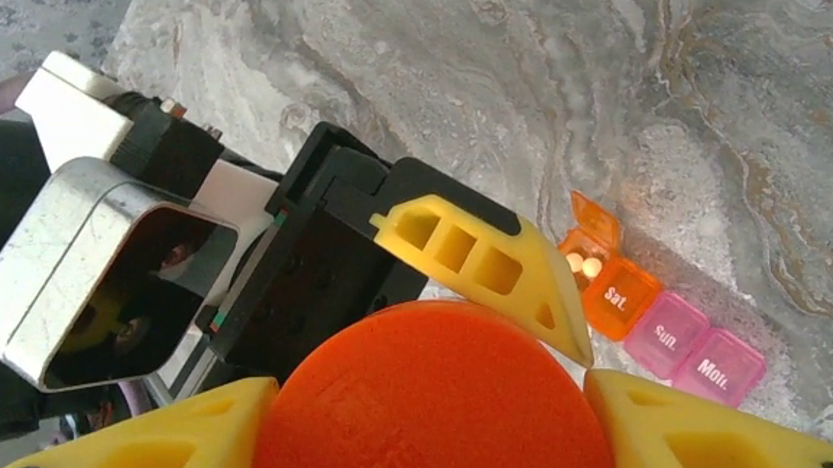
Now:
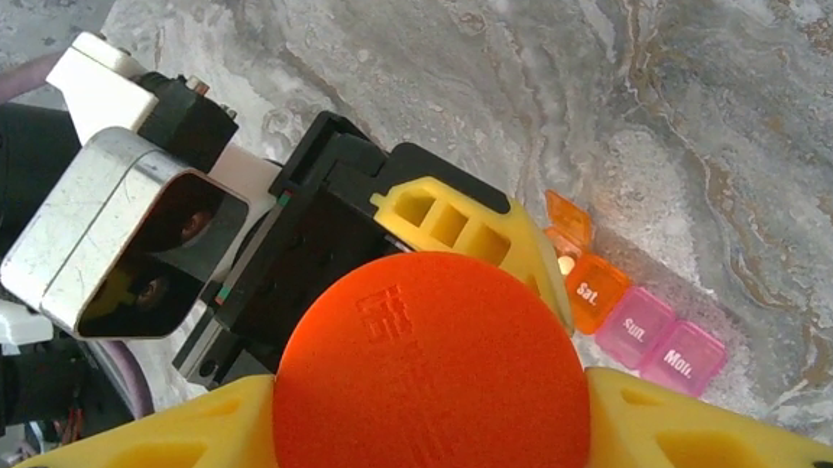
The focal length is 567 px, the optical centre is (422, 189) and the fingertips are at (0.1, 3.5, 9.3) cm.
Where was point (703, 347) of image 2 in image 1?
[740, 356]
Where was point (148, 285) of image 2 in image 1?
[128, 323]
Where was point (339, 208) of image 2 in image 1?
[338, 228]
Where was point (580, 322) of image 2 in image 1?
[608, 329]
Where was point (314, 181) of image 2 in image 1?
[311, 199]
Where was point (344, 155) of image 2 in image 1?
[343, 171]
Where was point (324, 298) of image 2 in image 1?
[310, 358]
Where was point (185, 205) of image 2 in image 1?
[163, 239]
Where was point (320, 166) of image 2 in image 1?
[317, 183]
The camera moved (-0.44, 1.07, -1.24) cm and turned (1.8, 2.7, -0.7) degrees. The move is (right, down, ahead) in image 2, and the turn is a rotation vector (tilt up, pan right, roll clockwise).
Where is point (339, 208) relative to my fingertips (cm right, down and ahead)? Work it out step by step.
Same point in image 1: (338, 228)
Lens distortion: small
Corrected for the turn = (338, 228) rotated by (-1.8, -2.7, 0.7) degrees = (310, 245)
Shift in y = 245 − 208 = 37 px
Pixels from centre = 245 − 189 = 56 px
Depth = (focal length × move down − pixels from centre × move ahead) / shift = (567 × 1.07 − 56 × (-1.24)) / 37 = (606.69 − (-69.44)) / 37 = 676.13 / 37 = 18.3 cm
Right of the camera = (x − centre x) × depth / focal length = (339 − 422) × 18.3 / 567 = -2.7 cm
Down from the camera = (y − centre y) × depth / focal length = (208 − 189) × 18.3 / 567 = 0.6 cm
Offset = (right, down, depth) − fingertips = (-2.7, 0.6, 18.3) − (0.1, 3.5, 9.3) = (-2.8, -2.9, 9.0) cm
Would the fingertips close on that exact spot? no
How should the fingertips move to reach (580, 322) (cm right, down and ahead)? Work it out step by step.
Same point in image 1: (608, 329)
Lens distortion: small
Corrected for the turn = (608, 329) rotated by (-1.8, -2.7, 0.7) degrees = (578, 348)
Shift in y = 348 − 322 = 26 px
Pixels from centre = 348 − 189 = 159 px
Depth = (focal length × move down − pixels from centre × move ahead) / shift = (567 × 1.07 − 159 × (-1.24)) / 26 = (606.69 − (-197.16)) / 26 = 803.85 / 26 = 30.9 cm
Right of the camera = (x − centre x) × depth / focal length = (580 − 422) × 30.9 / 567 = 8.6 cm
Down from the camera = (y − centre y) × depth / focal length = (322 − 189) × 30.9 / 567 = 7.2 cm
Offset = (right, down, depth) − fingertips = (8.6, 7.2, 30.9) − (0.1, 3.5, 9.3) = (8.5, 3.7, 21.6) cm
Would the fingertips close on that exact spot? no
